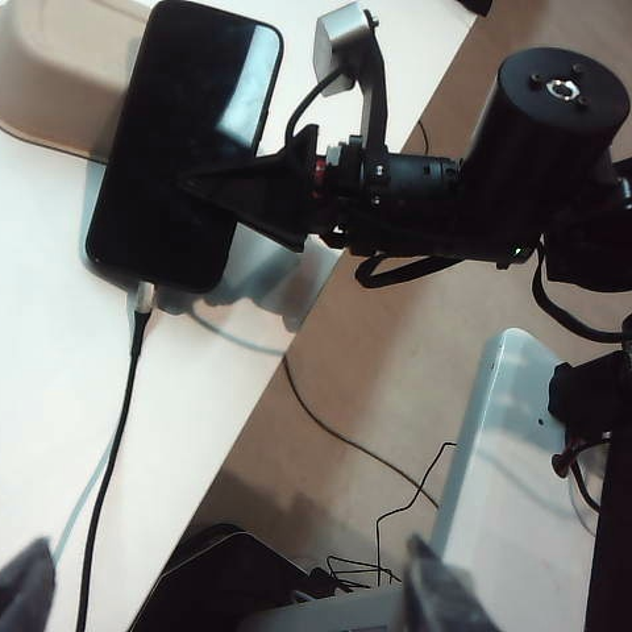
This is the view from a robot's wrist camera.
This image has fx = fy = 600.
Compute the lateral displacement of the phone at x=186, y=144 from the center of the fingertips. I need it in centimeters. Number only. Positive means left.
5

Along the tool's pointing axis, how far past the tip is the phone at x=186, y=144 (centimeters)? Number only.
30

